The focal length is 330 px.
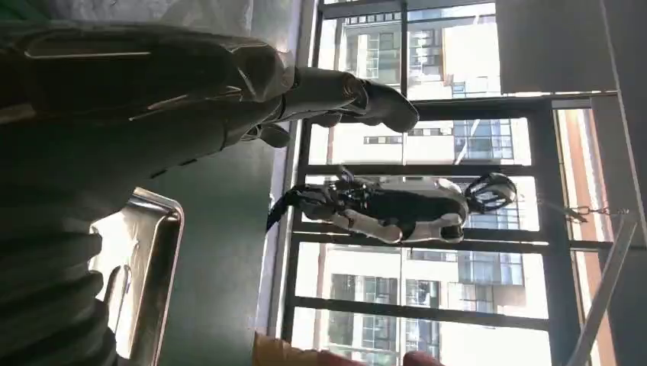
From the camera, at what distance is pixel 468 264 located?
6.016 feet

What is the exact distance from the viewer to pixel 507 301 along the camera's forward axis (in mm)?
1721

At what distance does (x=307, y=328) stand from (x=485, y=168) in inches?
56.87

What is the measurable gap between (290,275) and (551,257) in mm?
1475

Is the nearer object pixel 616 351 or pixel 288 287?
pixel 616 351

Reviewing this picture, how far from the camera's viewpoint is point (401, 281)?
1.925 meters

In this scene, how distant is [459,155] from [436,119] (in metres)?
0.271

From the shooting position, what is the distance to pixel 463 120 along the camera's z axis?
2.019 meters

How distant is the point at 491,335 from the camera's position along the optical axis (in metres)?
1.703

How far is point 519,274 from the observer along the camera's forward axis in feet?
5.705

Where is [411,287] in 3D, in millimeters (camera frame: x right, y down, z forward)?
(483, 596, 1897)

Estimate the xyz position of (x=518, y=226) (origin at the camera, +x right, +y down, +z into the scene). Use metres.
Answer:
(1.039, 0.227, 1.776)

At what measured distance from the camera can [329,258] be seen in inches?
82.52

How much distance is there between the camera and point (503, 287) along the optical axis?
1.746m

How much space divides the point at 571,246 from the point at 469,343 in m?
0.733
